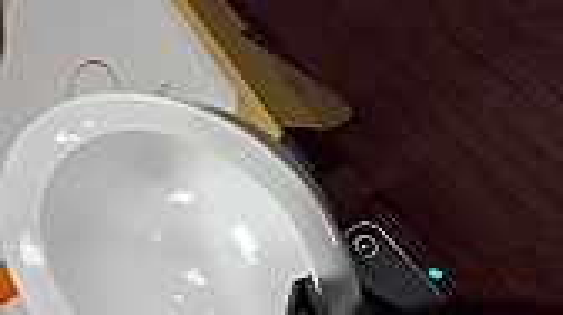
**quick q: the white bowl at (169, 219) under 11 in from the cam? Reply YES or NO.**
YES.

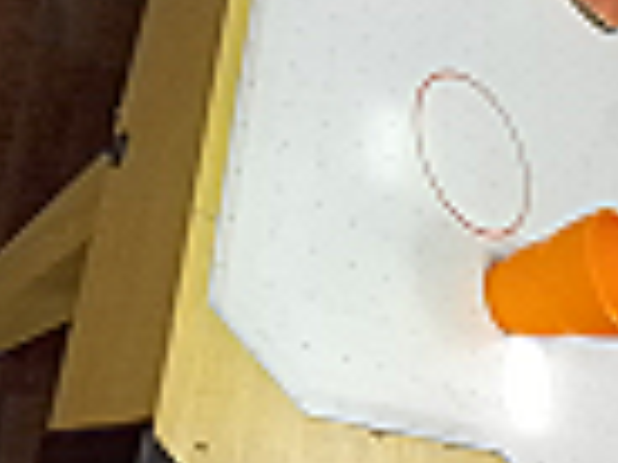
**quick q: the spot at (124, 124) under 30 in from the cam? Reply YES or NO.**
YES.

